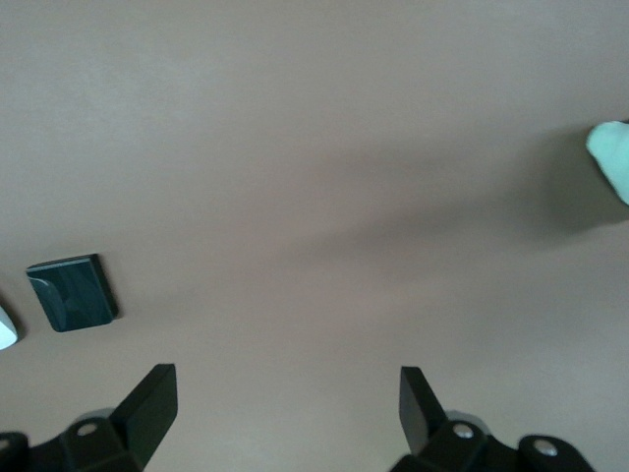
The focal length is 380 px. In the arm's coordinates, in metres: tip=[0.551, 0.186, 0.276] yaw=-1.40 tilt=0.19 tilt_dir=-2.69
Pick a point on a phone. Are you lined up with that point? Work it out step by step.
Phone: at (73, 292)
Spot straight below the gripper: (291, 217)
Error right in the picture: about -0.250 m
Error up in the picture: about -0.077 m
Picture right, in the arm's axes = (cos(yaw), sin(yaw)) = (cos(-1.40), sin(-1.40)) = (0.170, -0.985)
Picture up, in the arm's axes = (-sin(yaw), cos(yaw)) = (0.985, 0.170)
Move = error right * picture right + error up * picture up = -0.250 * (0.170, -0.985) + (-0.077) * (0.985, 0.170) = (-0.118, 0.233) m
Target = tip + move = (0.551, 0.186) + (-0.118, 0.233) = (0.433, 0.419) m
Length of the move = sqrt((-0.118)^2 + 0.233^2) = 0.261 m
Lined up (within 0.02 m)? 0.261 >= 0.02, so no
